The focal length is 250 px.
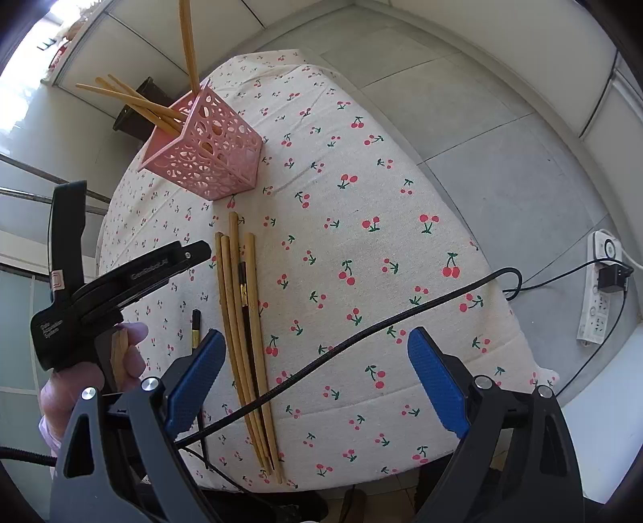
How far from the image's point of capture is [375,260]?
0.176 m

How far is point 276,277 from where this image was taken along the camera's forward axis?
0.207 metres

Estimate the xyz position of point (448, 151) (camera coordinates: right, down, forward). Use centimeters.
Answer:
(26.9, -23.3, 41.6)

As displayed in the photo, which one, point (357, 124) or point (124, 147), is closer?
point (357, 124)

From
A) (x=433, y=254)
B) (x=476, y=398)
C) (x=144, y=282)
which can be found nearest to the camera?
(x=476, y=398)

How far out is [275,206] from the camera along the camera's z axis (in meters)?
0.222

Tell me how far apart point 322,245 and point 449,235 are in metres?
0.098

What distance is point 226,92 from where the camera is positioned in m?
0.303

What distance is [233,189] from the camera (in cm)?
23.8

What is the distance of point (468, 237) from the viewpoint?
0.153 metres

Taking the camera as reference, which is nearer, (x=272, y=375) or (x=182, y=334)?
(x=272, y=375)

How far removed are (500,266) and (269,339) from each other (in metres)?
0.396

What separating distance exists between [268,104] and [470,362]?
340 mm

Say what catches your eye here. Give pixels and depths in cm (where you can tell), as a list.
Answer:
- power strip (593,314)
- chopsticks (245,322): 20.8 cm
- black cable (363,334)

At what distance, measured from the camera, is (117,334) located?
128 mm

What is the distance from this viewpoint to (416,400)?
144 millimetres

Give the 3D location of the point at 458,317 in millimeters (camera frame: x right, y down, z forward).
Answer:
(94, 35, 144)

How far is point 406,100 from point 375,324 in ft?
1.838
